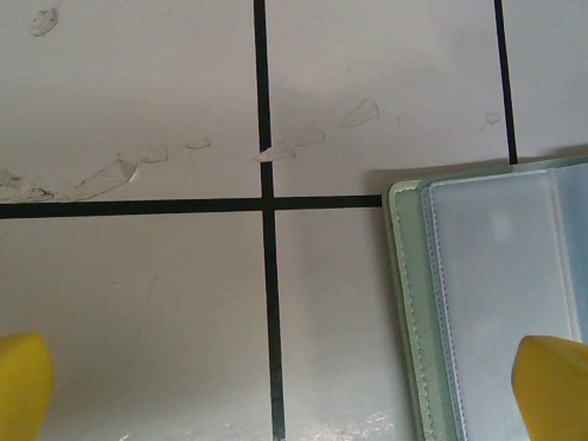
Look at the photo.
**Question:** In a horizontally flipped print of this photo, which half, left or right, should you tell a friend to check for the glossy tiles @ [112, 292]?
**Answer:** right

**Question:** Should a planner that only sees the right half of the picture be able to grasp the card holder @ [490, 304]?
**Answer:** yes

